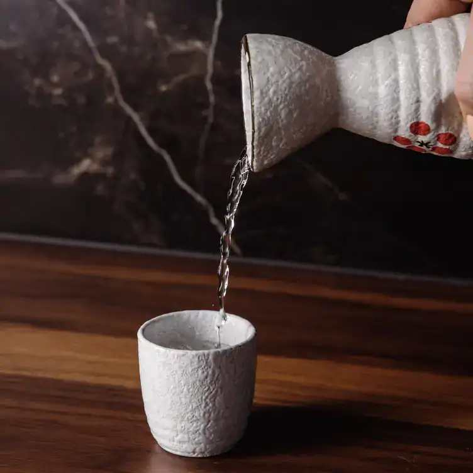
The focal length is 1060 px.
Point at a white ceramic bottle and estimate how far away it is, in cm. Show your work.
Position in the image: (356, 92)
Edge pixels: (243, 100), (454, 85)
Size in the image = sqrt((454 - 243)^2 + (100 - 85)^2) = 212 px
Real size: about 8.3 cm
Distance = focal length * real size / size in the image = 1060 * 8.3 / 212 = 41.5 cm
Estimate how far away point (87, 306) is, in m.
0.643
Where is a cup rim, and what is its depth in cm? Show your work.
Position in the image: (195, 351)
Edge pixels: (138, 331), (255, 334)
Size in the image = sqrt((255 - 138)^2 + (334 - 331)^2) = 117 px
Real size: about 4.9 cm
Distance = focal length * real size / size in the image = 1060 * 4.9 / 117 = 44.4 cm
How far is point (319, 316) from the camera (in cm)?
64.2
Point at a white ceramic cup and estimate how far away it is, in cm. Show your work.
Position in the image: (197, 380)
Edge pixels: (193, 310), (200, 456)
Size in the image = sqrt((200 - 193)^2 + (456 - 310)^2) = 146 px
Real size: about 6.0 cm
Distance = focal length * real size / size in the image = 1060 * 6.0 / 146 = 43.6 cm
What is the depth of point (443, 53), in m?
0.407
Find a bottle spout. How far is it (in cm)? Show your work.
Position in the image: (285, 97)
Edge pixels: (278, 161), (289, 38)
Size in the image = sqrt((289 - 278)^2 + (161 - 38)^2) = 123 px
Real size: about 4.8 cm
Distance = focal length * real size / size in the image = 1060 * 4.8 / 123 = 41.4 cm
